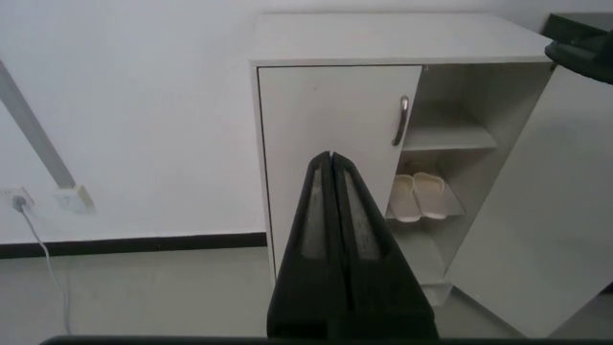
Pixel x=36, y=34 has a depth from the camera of 59.0 centimeters.
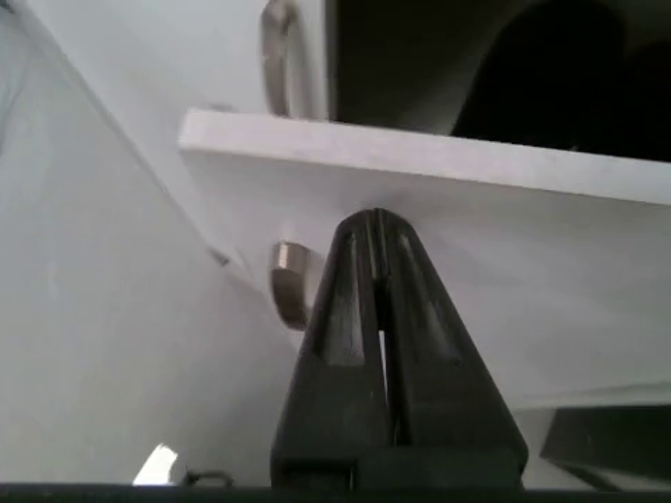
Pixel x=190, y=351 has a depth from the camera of 95.7 centimeters.
